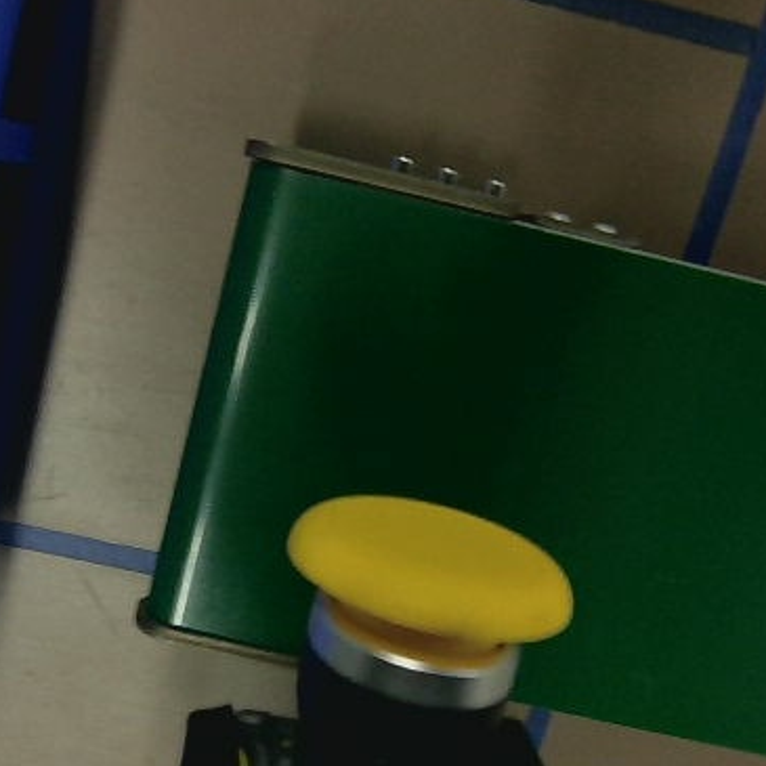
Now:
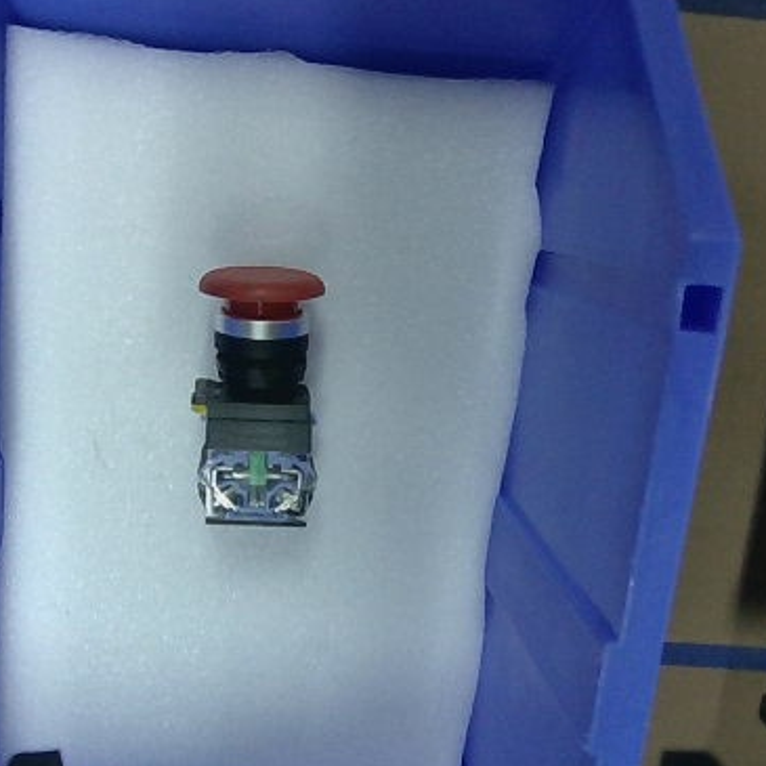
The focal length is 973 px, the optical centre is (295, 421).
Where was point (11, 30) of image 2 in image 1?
out of view
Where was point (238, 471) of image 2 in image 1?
out of view
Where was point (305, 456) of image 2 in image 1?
out of view
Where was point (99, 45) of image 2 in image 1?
out of view
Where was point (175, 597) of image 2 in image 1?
out of view
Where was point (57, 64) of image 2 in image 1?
out of view
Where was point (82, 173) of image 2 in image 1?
out of view
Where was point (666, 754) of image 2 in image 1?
on the gripper
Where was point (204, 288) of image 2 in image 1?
out of view
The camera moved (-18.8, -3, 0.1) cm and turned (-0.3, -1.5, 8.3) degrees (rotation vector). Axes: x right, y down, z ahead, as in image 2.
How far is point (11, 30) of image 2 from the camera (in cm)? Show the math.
Match in image 1: out of view, so can't triangulate
Estimated depth ≈ 29.7 cm
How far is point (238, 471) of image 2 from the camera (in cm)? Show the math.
Match in image 1: out of view, so can't triangulate
Estimated depth ≈ 30.2 cm
